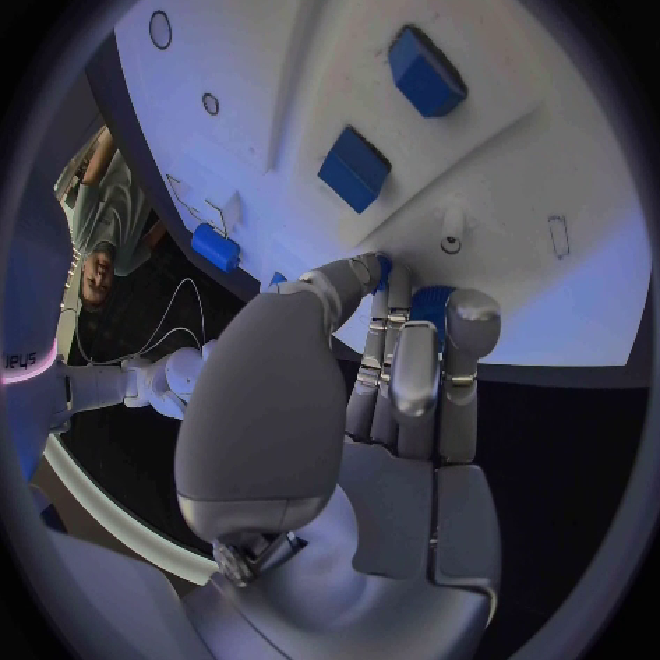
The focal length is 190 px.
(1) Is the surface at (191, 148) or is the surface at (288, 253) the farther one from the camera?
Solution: the surface at (288, 253)
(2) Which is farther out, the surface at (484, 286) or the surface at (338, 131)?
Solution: the surface at (484, 286)
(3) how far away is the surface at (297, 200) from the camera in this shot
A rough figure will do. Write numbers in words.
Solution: eleven centimetres
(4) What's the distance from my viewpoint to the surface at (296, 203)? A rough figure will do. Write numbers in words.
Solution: eleven centimetres
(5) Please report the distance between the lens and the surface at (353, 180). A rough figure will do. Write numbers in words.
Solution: six centimetres
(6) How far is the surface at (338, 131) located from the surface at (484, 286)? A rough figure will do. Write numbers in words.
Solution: eleven centimetres
